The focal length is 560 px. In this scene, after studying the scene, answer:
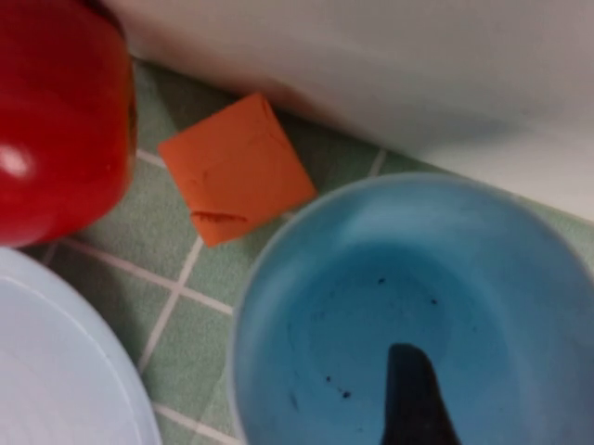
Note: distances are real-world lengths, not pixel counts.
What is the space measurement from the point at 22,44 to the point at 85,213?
0.056m

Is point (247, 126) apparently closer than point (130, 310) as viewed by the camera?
Yes

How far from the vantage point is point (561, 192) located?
0.209 meters

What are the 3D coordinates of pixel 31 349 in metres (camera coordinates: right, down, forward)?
(-0.105, 0.049, 0.229)

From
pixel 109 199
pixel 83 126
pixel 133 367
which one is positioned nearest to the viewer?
pixel 83 126

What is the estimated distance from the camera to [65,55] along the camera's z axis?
16.6 centimetres

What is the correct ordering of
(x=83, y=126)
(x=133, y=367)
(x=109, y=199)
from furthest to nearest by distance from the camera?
(x=133, y=367) > (x=109, y=199) > (x=83, y=126)

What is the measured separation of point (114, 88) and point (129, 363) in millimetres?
110

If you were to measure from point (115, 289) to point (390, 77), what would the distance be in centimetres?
14.1

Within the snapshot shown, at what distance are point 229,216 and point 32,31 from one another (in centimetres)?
8.2

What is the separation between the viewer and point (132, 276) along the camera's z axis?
0.759 feet

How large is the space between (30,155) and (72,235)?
0.076 meters

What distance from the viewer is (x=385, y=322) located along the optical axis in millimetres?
211

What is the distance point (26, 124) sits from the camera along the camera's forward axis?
16.1 centimetres

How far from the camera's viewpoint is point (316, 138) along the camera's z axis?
23.7 centimetres

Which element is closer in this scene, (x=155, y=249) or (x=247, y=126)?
(x=247, y=126)

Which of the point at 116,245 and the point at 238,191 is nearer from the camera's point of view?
the point at 238,191

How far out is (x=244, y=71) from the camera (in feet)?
0.658

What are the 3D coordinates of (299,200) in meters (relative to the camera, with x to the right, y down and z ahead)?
(0.003, -0.010, 0.200)

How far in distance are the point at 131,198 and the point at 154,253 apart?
0.025m

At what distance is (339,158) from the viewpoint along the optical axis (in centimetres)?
23.6

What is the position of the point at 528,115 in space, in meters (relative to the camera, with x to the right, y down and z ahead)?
(0.063, -0.030, 0.150)

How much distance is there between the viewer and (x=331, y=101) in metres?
0.199
